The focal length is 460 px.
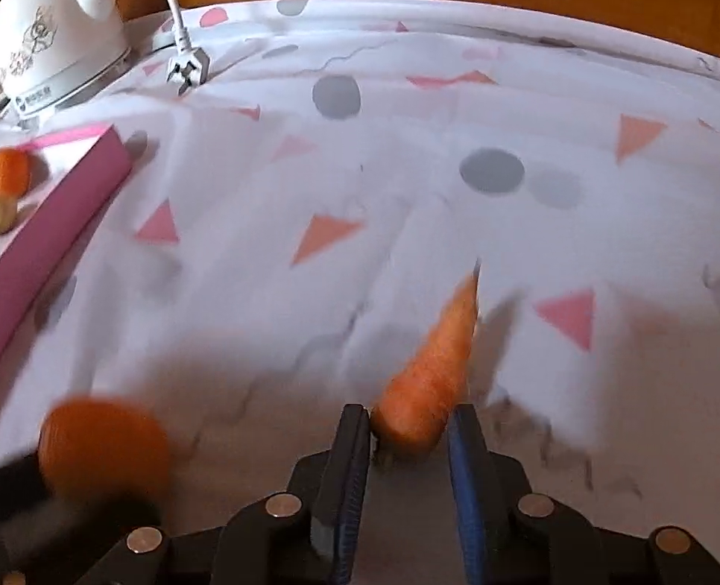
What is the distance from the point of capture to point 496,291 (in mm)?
163

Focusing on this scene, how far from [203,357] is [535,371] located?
0.376 ft

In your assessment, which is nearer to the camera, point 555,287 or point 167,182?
point 555,287

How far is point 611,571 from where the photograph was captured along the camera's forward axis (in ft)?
0.20

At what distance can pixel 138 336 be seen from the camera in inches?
6.49

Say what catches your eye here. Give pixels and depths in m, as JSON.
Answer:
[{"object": "carrot", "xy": [428, 371], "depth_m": 0.129}]

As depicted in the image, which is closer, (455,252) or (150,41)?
(455,252)

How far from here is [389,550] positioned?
4.33 inches

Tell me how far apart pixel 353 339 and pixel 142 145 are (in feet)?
0.64

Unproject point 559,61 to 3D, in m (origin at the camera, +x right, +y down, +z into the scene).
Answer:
(0.134, -0.161, 0.267)

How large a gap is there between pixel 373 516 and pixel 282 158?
0.586 feet

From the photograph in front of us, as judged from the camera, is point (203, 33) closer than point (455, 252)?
No

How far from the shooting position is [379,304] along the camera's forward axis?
16.6 centimetres

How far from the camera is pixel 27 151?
252 mm

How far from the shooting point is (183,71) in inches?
12.37

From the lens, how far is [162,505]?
0.402ft

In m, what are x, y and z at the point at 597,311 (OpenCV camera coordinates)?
(0.086, 0.007, 0.151)

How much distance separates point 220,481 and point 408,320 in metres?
0.08
